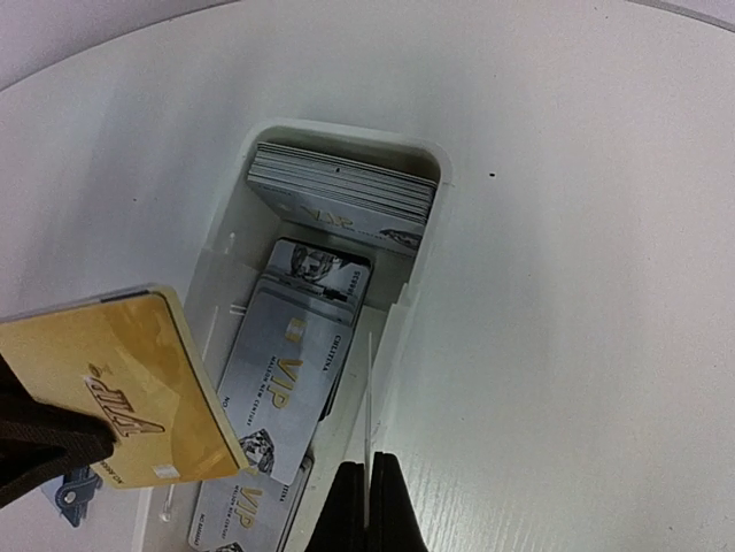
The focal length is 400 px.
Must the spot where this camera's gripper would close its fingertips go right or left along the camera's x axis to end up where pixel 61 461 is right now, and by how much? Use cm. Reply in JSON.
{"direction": "left", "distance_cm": 9.8}

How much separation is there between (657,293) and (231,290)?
22.9 cm

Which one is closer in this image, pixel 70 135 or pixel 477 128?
pixel 477 128

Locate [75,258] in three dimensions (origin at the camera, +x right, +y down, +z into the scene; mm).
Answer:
(-235, -15, 269)

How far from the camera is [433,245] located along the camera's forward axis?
0.487 ft

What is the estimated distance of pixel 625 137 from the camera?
19.6 centimetres

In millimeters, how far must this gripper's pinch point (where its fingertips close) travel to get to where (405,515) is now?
29

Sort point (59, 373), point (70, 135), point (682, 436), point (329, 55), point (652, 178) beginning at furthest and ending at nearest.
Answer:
point (70, 135) → point (329, 55) → point (652, 178) → point (682, 436) → point (59, 373)

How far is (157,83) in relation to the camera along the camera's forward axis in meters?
0.284

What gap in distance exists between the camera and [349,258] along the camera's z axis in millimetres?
200

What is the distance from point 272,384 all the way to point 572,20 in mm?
312

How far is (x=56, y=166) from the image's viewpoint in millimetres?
300

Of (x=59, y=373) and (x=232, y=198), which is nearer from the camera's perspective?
(x=59, y=373)

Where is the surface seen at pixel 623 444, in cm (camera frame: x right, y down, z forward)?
(14.3, 9.1, 16.8)

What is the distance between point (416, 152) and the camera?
0.529 feet

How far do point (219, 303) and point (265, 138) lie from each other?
8.1cm

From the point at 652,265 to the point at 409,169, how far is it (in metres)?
0.150

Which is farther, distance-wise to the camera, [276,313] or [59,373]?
[276,313]

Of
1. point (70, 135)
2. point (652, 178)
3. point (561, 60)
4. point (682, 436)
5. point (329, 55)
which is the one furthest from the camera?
point (70, 135)

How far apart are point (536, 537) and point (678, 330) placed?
0.139 meters

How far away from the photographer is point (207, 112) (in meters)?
0.262

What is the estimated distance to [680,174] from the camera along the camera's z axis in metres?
0.184

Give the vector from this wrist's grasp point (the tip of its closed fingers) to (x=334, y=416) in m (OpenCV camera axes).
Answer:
(-0.011, 0.017, 0.093)

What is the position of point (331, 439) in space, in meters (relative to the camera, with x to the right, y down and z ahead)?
(-0.014, 0.081, 0.185)

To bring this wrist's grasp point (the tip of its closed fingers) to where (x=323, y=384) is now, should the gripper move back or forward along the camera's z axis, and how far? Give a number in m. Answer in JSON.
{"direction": "forward", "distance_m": 0.087}

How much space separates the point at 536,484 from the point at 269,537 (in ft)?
0.479

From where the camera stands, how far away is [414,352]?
0.202 m
